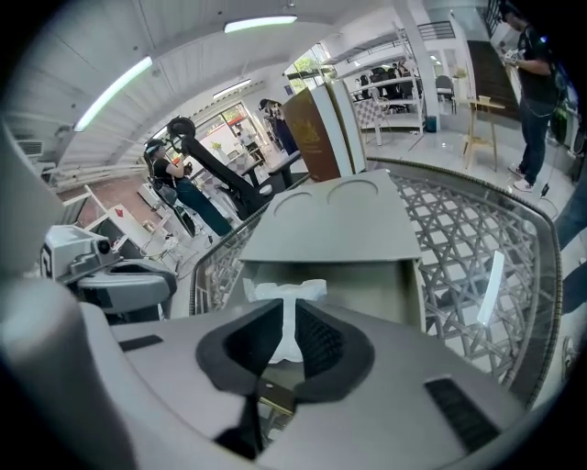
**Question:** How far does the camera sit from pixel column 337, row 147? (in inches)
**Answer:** Approximately 10.0 inches.

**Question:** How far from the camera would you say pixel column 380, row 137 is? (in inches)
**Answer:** The depth is 69.4 inches.

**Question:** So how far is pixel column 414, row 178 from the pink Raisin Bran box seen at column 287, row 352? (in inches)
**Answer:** I'd need a view that shows the pink Raisin Bran box, and this one doesn't.

